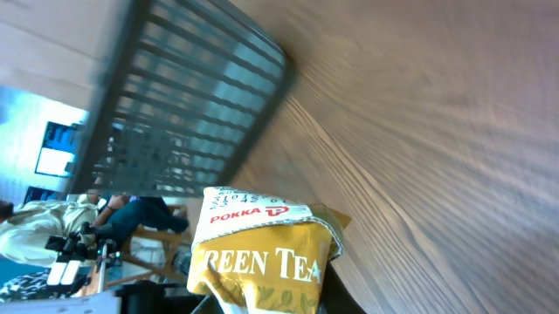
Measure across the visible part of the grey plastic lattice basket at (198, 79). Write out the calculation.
Real span ≈ 25.8 cm
Opposite edges: (105, 80), (256, 137)
Span in pixels = sqrt((256 - 105)^2 + (137 - 80)^2) = 161 px
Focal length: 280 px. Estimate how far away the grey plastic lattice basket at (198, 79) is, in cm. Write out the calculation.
Distance = focal length * real span / span in pixels = 280 * 25.8 / 161 = 44.9 cm
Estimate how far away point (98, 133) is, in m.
0.40
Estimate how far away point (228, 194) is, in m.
0.09
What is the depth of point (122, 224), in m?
1.75
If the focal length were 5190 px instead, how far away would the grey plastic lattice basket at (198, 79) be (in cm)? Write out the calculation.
Distance = focal length * real span / span in pixels = 5190 * 25.8 / 161 = 831.7 cm
